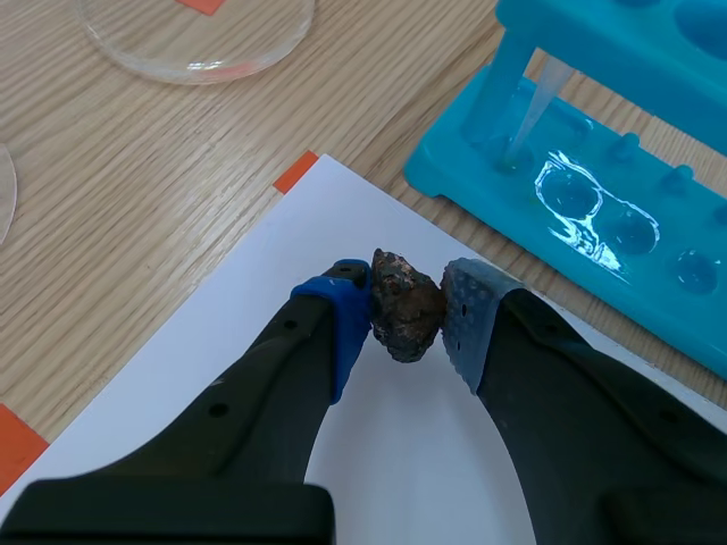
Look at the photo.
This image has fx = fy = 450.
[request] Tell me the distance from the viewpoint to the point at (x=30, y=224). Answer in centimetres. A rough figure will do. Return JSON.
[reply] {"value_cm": 13}
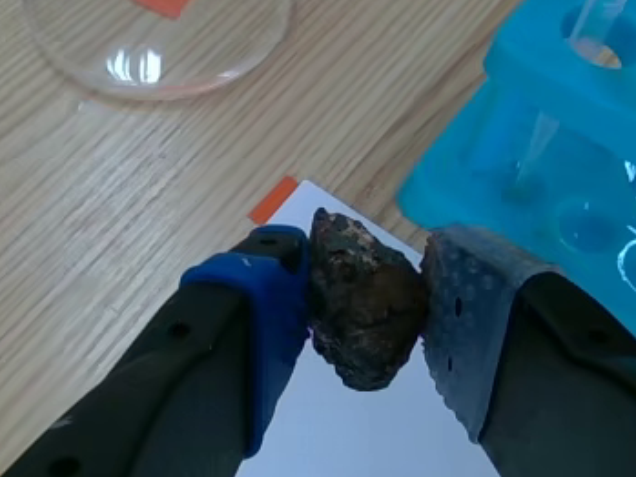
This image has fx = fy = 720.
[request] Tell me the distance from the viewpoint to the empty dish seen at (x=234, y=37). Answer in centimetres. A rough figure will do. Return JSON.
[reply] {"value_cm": 24}
